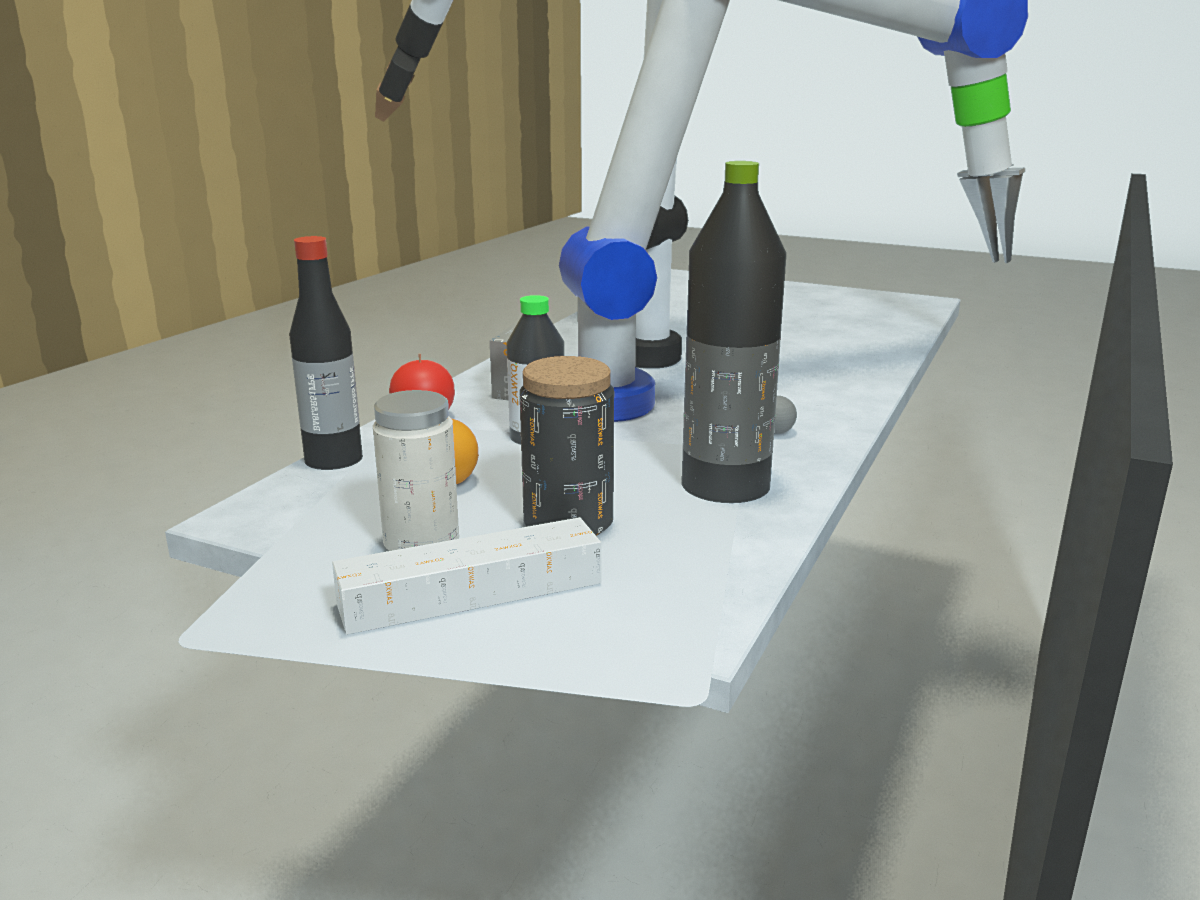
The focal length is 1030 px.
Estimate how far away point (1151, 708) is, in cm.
169.4
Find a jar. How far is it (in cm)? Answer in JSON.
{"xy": [415, 469], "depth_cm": 85.0}
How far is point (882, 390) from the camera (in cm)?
129.0
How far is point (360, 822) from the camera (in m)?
1.455
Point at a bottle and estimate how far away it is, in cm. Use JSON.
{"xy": [733, 345], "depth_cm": 93.0}
